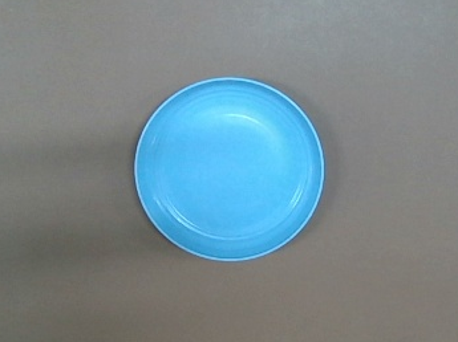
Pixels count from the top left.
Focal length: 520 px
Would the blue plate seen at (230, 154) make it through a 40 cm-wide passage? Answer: Yep
